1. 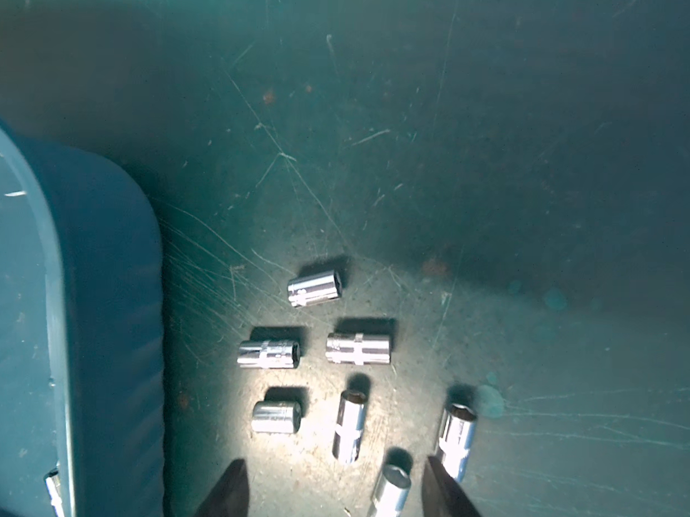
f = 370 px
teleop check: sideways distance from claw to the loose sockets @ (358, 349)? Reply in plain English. From here, 1.2 centimeters to the right.
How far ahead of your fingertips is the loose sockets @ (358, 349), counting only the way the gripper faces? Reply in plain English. Something like 6.2 centimeters.
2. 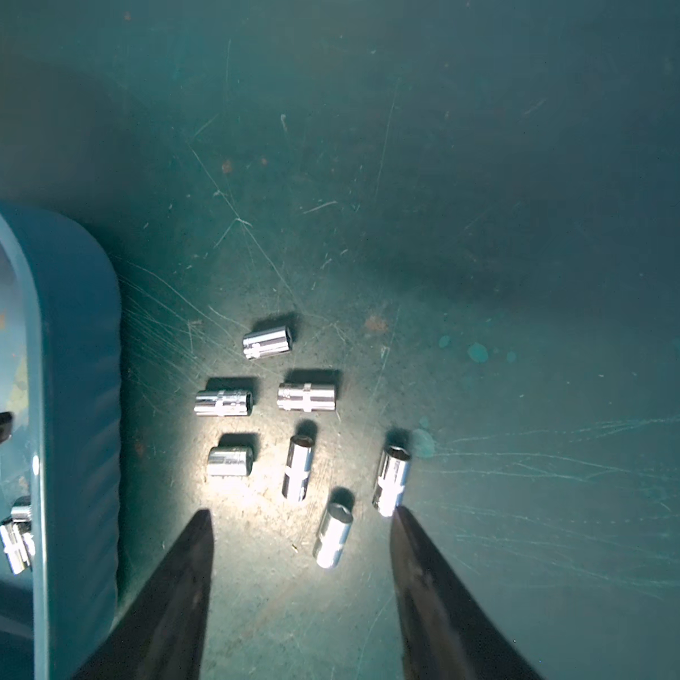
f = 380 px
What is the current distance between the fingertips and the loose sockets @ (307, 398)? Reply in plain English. 7.8 centimeters in a straight line.
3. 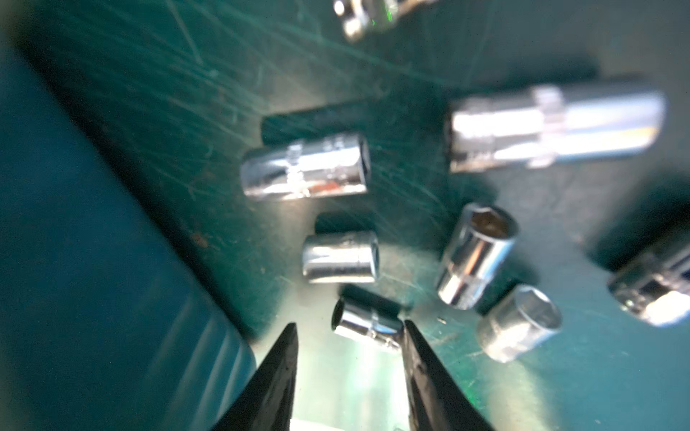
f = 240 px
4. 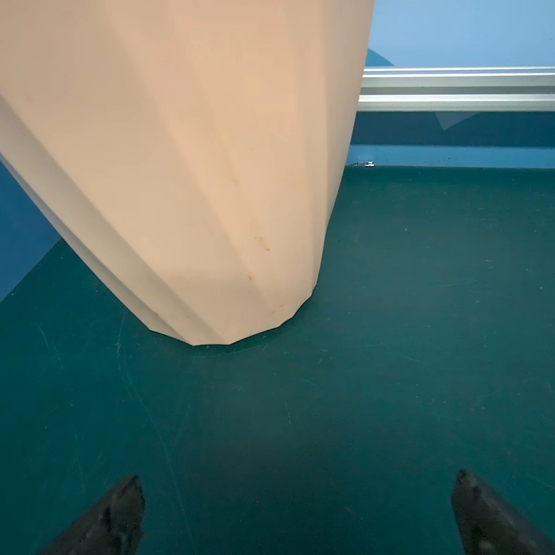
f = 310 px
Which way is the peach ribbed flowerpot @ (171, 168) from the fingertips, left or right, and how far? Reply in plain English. 4.4 centimeters to the left or so.
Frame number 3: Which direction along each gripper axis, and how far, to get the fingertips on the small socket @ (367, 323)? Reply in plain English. Roughly 0.8 centimeters to the right, 1.5 centimeters up and 0.3 centimeters back.
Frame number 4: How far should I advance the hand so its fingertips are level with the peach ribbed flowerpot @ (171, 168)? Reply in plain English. The peach ribbed flowerpot @ (171, 168) is 5.1 centimeters ahead.
